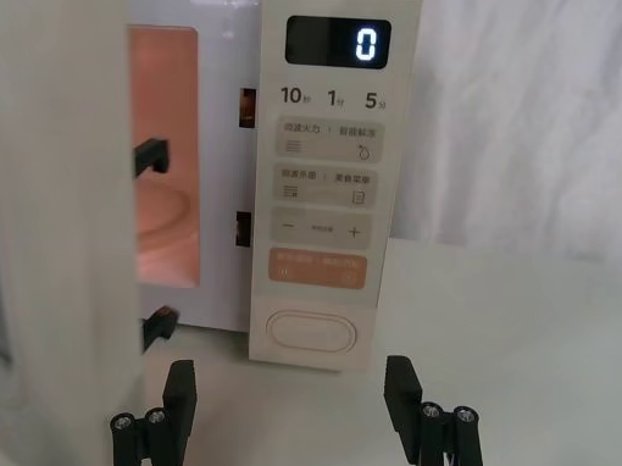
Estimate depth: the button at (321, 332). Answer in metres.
Looks like 0.302 metres.

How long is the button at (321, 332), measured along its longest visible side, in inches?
I'd say 2.2 inches.

